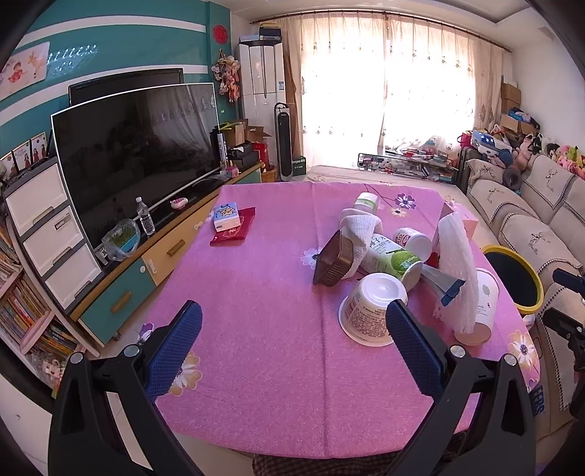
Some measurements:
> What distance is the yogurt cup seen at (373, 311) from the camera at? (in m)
0.218 m
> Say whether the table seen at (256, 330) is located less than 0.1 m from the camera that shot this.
no
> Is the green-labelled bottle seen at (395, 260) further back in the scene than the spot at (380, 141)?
no
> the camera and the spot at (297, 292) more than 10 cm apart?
yes
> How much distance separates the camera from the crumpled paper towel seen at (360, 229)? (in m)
0.312 m
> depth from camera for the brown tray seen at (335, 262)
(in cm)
27.6 cm
